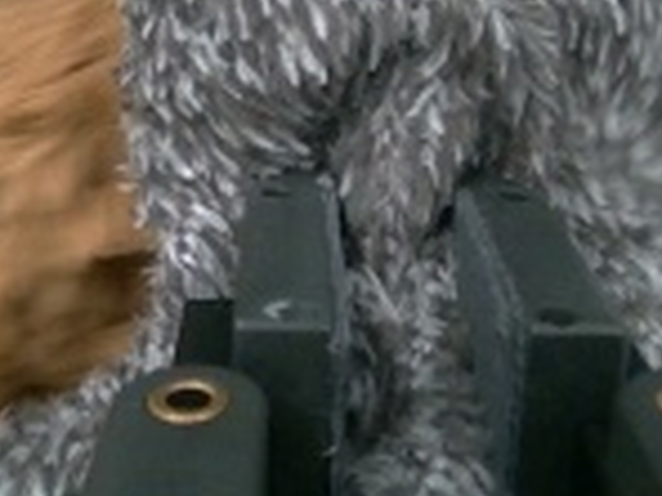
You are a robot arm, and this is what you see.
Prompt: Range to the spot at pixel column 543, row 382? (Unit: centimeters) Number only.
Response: 7.7

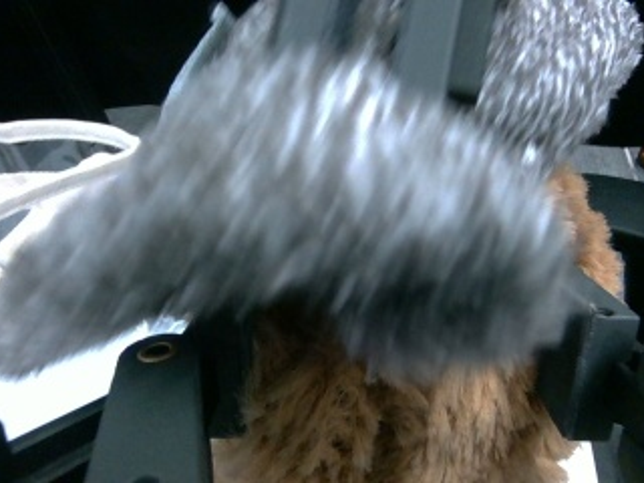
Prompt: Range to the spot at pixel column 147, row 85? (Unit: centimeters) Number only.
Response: 164.3

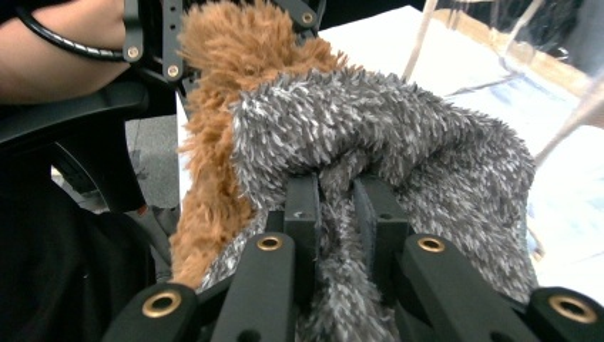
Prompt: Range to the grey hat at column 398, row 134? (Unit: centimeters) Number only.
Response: 9.7

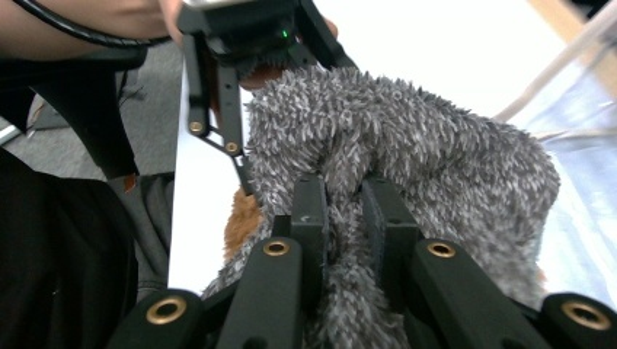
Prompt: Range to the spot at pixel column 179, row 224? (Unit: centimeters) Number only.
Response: 29.5

